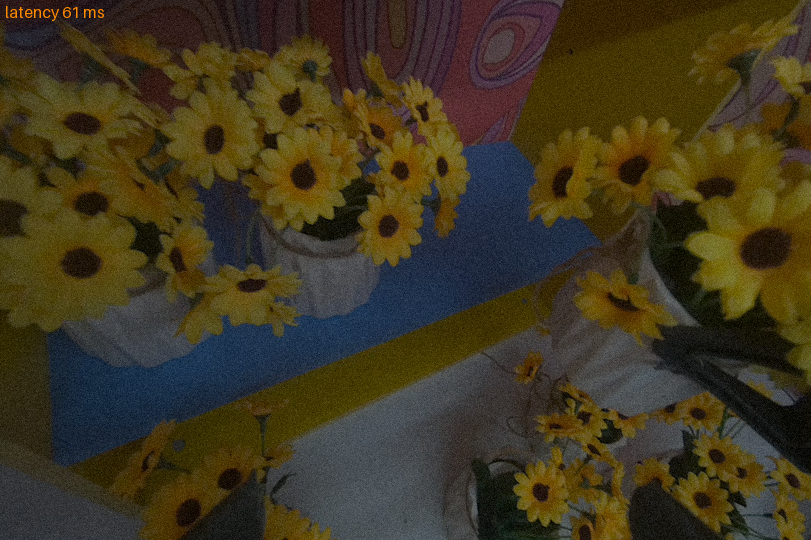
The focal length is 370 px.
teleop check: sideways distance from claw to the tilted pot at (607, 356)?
right 8.8 cm
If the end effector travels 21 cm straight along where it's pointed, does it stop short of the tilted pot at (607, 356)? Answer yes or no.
no
